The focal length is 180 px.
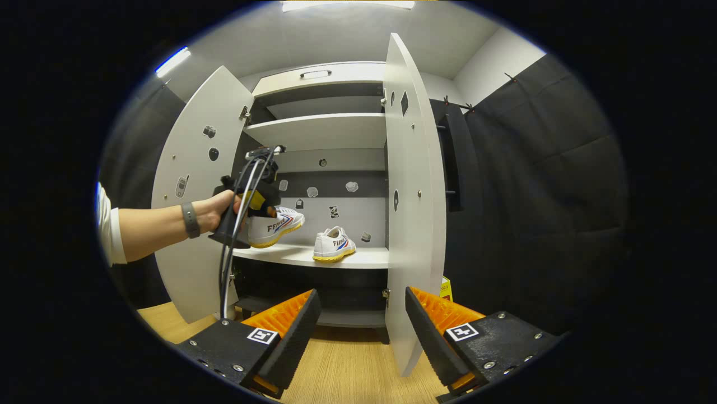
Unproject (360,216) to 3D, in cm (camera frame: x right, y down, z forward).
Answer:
(0.4, 4.7, 70.9)

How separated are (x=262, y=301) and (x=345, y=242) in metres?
0.372

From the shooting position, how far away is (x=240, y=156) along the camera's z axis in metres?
0.478

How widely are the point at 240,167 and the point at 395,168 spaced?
0.497 m

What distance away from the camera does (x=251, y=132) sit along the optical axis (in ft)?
1.610

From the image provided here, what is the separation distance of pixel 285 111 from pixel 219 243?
2.067ft

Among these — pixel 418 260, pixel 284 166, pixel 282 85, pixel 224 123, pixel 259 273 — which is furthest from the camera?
pixel 284 166

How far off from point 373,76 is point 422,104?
1.494 feet

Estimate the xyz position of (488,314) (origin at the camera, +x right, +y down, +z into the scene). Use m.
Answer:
(0.703, 0.665, 0.601)

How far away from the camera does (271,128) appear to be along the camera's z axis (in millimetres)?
498

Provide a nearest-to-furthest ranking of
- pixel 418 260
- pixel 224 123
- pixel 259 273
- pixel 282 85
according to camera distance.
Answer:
pixel 418 260
pixel 224 123
pixel 282 85
pixel 259 273

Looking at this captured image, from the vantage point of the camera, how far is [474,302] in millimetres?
714

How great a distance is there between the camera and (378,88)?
1.631ft

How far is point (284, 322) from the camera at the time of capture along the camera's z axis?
0.088 metres

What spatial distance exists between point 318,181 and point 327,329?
0.657m

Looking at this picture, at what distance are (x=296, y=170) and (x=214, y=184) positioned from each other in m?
0.394

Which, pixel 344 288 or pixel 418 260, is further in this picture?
pixel 344 288

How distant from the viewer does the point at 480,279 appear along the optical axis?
2.419 feet

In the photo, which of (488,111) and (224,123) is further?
(488,111)

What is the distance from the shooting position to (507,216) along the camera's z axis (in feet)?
2.179

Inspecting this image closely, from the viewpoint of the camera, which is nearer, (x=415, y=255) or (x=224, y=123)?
(x=415, y=255)

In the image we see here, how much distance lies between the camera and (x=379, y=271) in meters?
0.670

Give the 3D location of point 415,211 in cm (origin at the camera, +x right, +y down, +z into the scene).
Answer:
(6.9, 0.7, 21.1)
